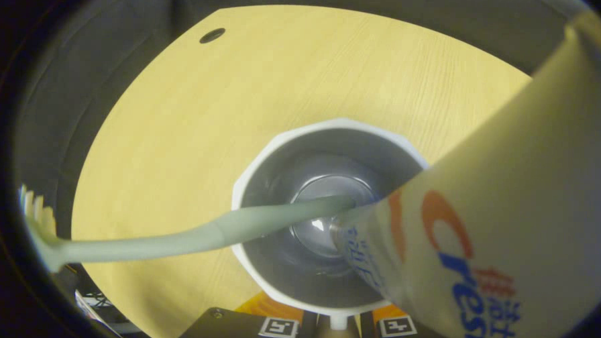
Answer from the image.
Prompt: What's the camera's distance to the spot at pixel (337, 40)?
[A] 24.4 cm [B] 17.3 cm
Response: [A] 24.4 cm

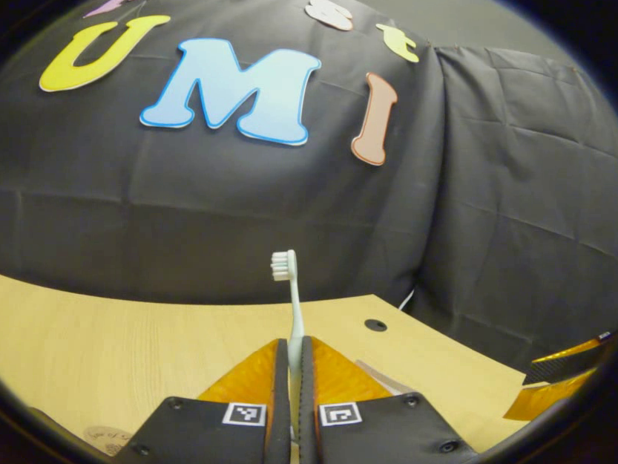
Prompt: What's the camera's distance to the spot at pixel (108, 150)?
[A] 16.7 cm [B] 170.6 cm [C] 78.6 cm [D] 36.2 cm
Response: [D] 36.2 cm

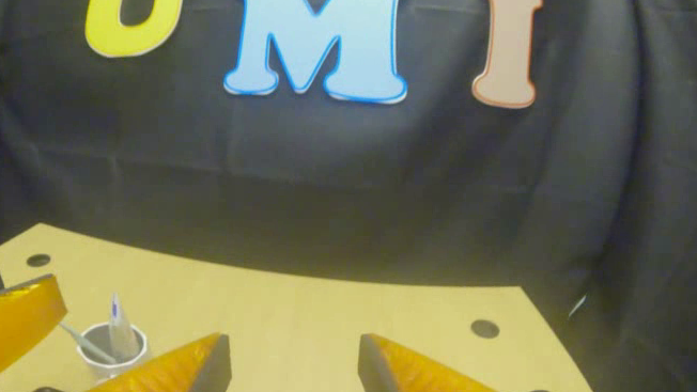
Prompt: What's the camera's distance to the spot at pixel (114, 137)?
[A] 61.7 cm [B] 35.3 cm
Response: [A] 61.7 cm

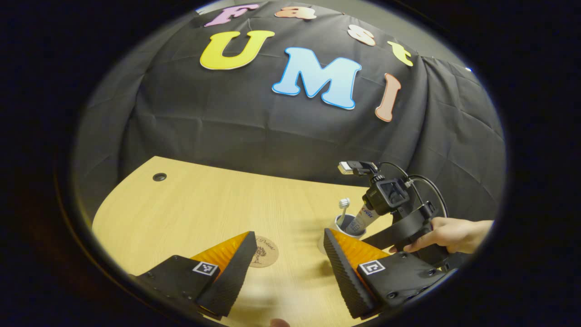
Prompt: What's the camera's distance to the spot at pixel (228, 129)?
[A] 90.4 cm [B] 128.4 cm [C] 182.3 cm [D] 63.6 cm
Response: [D] 63.6 cm

